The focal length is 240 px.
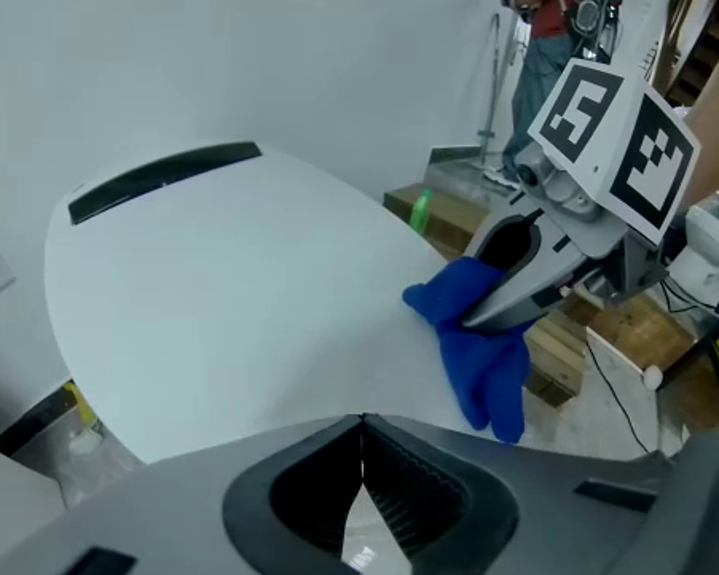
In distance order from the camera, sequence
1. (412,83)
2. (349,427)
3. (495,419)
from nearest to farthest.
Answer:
(349,427), (495,419), (412,83)

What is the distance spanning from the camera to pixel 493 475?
0.050 meters

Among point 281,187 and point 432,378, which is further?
point 281,187

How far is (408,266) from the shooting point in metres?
0.253

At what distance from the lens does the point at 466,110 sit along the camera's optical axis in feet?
3.856

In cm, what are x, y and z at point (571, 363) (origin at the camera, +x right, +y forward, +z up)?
(66.4, 59.1, -23.7)

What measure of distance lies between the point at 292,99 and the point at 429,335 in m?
0.697

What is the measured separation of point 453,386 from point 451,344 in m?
0.030

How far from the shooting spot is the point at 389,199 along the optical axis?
1.114 meters

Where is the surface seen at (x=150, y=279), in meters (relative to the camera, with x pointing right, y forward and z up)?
(-0.184, 0.175, 0.008)

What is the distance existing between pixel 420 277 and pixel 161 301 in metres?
0.237

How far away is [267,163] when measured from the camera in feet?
1.174

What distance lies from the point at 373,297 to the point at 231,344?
0.123 metres

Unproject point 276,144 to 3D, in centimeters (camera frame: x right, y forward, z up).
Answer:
(-22.9, 59.7, 39.9)

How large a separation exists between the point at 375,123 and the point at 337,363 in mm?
935

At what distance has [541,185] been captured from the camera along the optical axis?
0.423 feet

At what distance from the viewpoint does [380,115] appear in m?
0.805

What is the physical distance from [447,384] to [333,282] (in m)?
0.129

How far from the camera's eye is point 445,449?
6.6cm

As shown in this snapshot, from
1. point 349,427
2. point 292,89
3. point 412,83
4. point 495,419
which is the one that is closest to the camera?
point 349,427

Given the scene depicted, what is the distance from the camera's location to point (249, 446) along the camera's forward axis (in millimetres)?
69

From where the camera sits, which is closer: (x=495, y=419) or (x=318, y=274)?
(x=495, y=419)

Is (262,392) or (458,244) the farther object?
(458,244)
